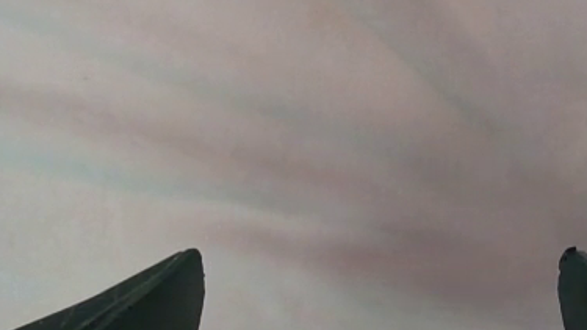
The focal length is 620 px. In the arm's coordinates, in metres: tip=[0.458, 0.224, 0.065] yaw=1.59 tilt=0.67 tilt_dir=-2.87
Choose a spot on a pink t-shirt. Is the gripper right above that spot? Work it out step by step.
Pink t-shirt: at (384, 55)
Where the gripper would land: (413, 208)
Gap right in the image ≈ -0.009 m
Gap up in the image ≈ 0.048 m
Image right, in the arm's axes = (cos(yaw), sin(yaw)) = (cos(1.59), sin(1.59)) = (-0.019, 1.000)
Image up, in the arm's axes = (-sin(yaw), cos(yaw)) = (-1.000, -0.019)
Move = gap right × image right + gap up × image up = -0.009 × (-0.019, 1.000) + 0.048 × (-1.000, -0.019) = (-0.048, -0.010) m
Target = tip + move = (0.458, 0.224) + (-0.048, -0.010) = (0.410, 0.214) m
Length of the move = √((-0.048)² + (-0.010)²) = 0.049 m
Lined up (within 0.02 m)? 0.049 ≥ 0.02, so no
